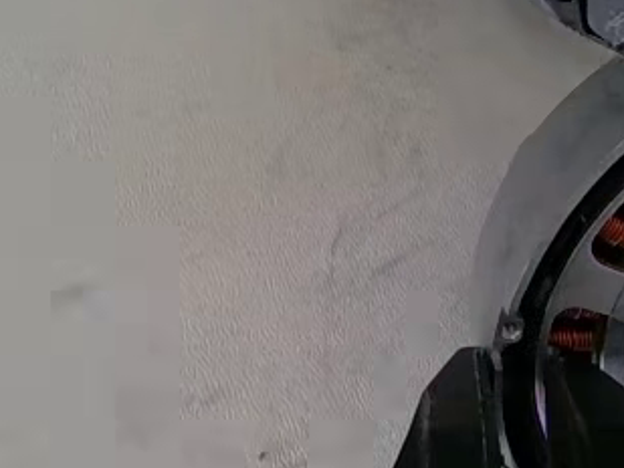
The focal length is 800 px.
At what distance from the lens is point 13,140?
0.607 feet

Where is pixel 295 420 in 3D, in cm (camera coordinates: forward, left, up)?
(17.1, 0.3, -3.9)

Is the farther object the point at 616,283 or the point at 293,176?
the point at 293,176

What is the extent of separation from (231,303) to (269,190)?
0.026m

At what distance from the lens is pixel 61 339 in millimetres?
176

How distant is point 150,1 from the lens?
0.189 meters

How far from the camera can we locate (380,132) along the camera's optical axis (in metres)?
0.181

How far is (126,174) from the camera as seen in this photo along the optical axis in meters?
0.182

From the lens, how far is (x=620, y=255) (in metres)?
0.091

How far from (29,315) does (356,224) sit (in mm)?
71

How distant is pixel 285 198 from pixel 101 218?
3.9cm

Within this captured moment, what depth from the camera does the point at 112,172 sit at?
0.599 ft

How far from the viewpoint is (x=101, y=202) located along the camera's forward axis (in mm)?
182

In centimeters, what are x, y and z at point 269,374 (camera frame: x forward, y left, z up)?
(17.3, 0.9, -3.0)

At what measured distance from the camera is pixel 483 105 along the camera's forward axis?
18.0 cm

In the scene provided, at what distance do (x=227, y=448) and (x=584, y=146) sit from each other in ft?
0.358

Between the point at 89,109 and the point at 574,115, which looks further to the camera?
the point at 89,109

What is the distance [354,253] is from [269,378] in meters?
0.032

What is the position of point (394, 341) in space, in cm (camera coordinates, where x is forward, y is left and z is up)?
(17.3, -1.8, -2.3)

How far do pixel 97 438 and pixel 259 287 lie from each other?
0.045 meters

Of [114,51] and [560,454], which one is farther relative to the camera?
[114,51]
